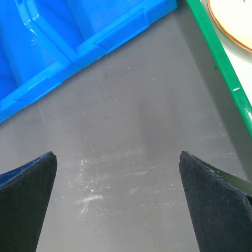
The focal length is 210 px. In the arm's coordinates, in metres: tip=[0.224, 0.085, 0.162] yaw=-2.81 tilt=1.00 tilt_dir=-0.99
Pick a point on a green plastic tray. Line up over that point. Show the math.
Green plastic tray: pixel (233, 89)
Going straight down, the gripper lands at: (157, 150)
Offset right in the image ≈ 0.089 m
Offset up in the image ≈ 0.062 m
Image right, in the arm's axes = (cos(yaw), sin(yaw)) = (cos(-2.81), sin(-2.81)) = (-0.946, -0.326)
Image up, in the arm's axes = (-sin(yaw), cos(yaw)) = (0.326, -0.946)
Move = offset right × image right + offset up × image up = 0.089 × (-0.946, -0.326) + 0.062 × (0.326, -0.946) = (-0.064, -0.088) m
New position = tip + move = (0.224, 0.085) + (-0.064, -0.088) = (0.160, -0.003) m
Distance to move = √((-0.064)² + (-0.088)²) = 0.109 m
Lined up to begin with (within 0.02 m)? 0.109 ≥ 0.02, so no
